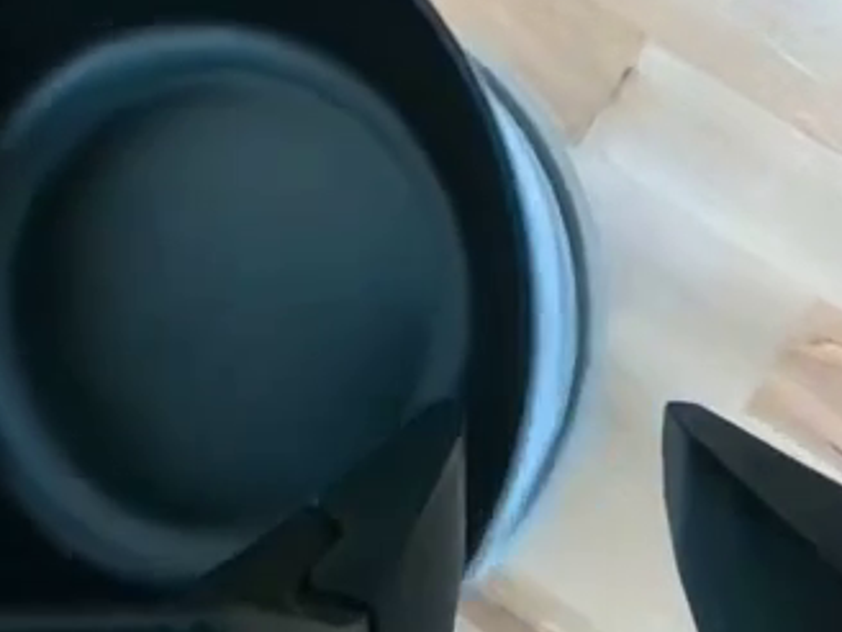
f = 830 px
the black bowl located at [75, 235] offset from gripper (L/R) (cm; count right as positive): -11.6
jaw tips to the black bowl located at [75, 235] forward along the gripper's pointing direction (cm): 10.6
